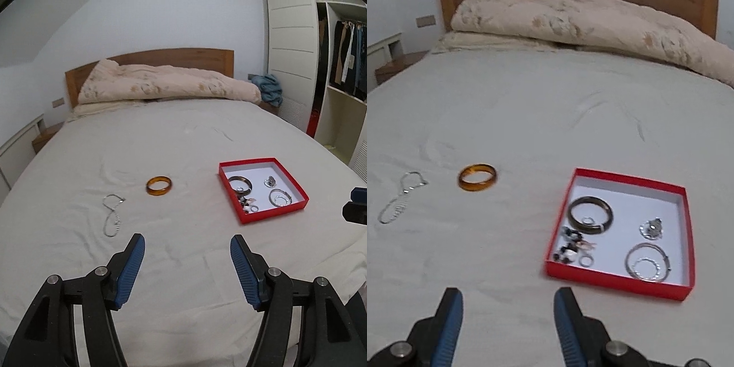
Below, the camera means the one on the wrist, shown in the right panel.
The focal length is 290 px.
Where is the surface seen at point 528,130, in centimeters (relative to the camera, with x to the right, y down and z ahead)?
(-4.9, -13.0, 68.3)

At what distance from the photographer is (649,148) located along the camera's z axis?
0.632 m

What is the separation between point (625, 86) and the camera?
0.961 meters

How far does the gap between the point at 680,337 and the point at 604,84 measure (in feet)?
2.806

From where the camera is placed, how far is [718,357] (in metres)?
0.269

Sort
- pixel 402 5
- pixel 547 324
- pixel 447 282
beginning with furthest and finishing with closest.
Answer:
pixel 402 5
pixel 447 282
pixel 547 324

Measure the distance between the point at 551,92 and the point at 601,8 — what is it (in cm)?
86.0

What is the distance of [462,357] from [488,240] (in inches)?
7.24

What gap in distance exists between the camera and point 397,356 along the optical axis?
6.1cm

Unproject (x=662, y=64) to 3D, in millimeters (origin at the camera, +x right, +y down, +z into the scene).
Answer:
(589, -619, 1299)

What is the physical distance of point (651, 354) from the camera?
28.2 cm

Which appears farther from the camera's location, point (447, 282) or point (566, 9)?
point (566, 9)

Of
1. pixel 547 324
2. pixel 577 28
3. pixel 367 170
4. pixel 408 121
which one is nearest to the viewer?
pixel 547 324

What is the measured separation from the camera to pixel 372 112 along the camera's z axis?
85.1 centimetres

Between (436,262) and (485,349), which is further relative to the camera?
(436,262)

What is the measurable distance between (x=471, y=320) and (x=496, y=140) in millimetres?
428

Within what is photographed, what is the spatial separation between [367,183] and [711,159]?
2.602 feet

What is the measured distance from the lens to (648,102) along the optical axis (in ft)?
2.810

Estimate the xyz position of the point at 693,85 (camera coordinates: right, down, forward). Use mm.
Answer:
(620, -428, 1065)

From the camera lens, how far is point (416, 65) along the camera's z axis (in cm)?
133.6

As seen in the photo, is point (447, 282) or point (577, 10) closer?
point (447, 282)

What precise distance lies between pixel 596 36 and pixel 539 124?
841 millimetres

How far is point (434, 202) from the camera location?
483 mm
